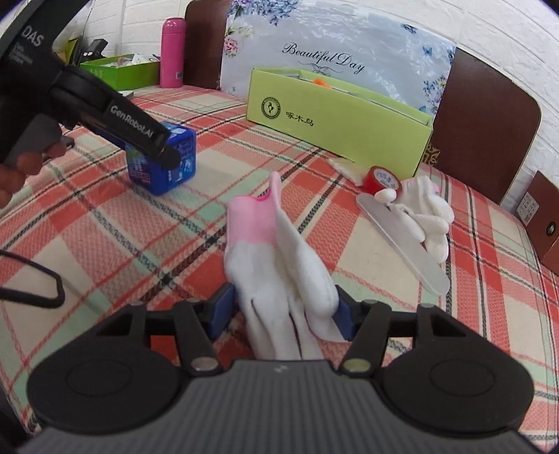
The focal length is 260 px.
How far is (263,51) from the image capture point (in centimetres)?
46.6

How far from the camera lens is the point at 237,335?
134mm

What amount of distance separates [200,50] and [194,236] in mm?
580

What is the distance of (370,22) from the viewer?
34.4 centimetres

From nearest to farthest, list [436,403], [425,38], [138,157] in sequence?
[436,403] → [138,157] → [425,38]

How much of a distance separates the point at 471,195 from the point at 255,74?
409mm

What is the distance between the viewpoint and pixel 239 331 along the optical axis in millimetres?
135

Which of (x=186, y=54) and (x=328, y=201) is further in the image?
(x=186, y=54)

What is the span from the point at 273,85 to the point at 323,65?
16.9cm

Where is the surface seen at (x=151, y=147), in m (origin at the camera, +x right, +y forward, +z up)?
(-0.082, 0.145, 0.050)

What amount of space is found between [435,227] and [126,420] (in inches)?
10.26

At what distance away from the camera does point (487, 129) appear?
1.117 feet

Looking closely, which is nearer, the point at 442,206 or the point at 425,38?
the point at 442,206

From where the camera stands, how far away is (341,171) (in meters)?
0.315

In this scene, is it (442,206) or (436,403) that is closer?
(436,403)

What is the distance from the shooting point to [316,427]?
0.122ft

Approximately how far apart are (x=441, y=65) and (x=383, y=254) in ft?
1.249

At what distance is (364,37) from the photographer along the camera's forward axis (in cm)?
36.7

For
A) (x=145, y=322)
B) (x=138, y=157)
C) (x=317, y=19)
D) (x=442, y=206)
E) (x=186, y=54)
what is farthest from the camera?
(x=186, y=54)

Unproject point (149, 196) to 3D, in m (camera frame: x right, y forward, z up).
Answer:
(-0.125, 0.224, 0.028)

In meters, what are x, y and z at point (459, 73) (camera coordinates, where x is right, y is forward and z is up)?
(0.319, 0.318, 0.272)

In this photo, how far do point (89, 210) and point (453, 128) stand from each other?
0.556 m

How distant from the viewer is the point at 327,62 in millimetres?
426
